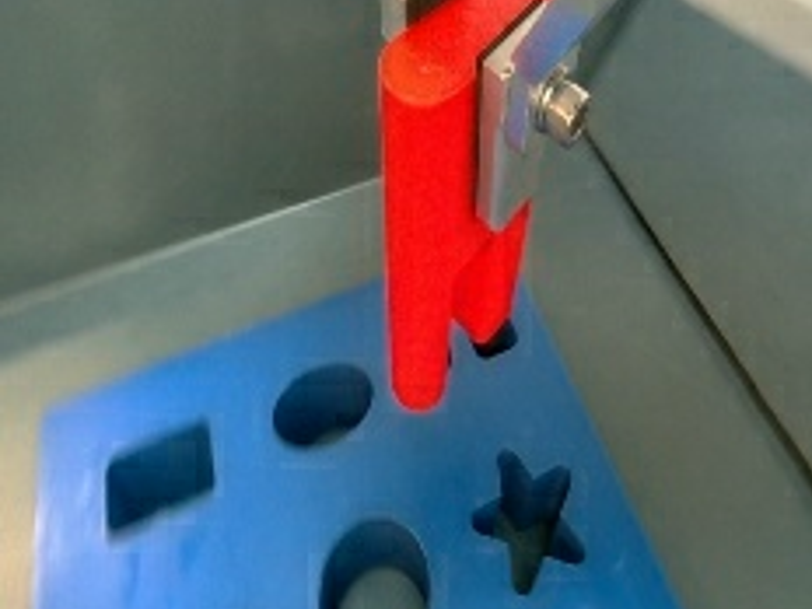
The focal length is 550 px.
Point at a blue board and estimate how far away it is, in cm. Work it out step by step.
Position in the image: (208, 516)
Edges: (40, 502), (624, 502)
Span in the image = 624 - 40 = 584 px
Real span: about 24.2 cm
Distance from the camera = focal length * real span / span in the image = 550 * 24.2 / 584 = 22.8 cm
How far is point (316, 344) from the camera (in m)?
0.26
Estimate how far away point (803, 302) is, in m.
0.30
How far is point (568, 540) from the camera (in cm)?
22.8
